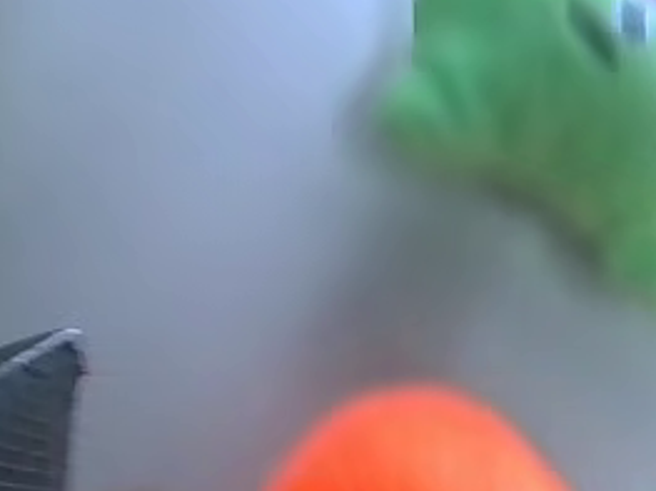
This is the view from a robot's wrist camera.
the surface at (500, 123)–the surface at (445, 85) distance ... 1.5cm
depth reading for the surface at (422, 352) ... 20.1cm
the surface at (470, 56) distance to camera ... 20.5cm
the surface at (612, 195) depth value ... 19.7cm
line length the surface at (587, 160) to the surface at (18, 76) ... 11.4cm
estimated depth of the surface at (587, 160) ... 19.6cm
